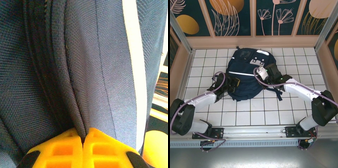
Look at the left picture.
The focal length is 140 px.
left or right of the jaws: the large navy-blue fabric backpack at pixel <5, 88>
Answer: Left.
